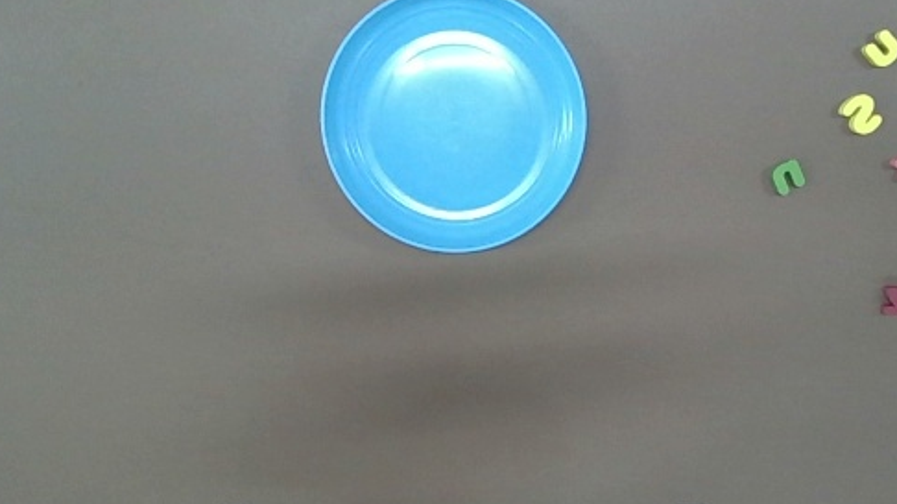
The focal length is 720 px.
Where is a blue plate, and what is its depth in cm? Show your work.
Position in the image: (454, 113)
Endpoints: (322, 119), (586, 119)
Span in pixels = 586 − 322 = 264 px
Actual span ≈ 19.6 cm
Distance from the camera = focal length × actual span / span in pixels = 720 × 19.6 / 264 = 53.5 cm
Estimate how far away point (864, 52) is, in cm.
56.0
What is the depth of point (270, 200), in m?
0.559
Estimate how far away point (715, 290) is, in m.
0.594
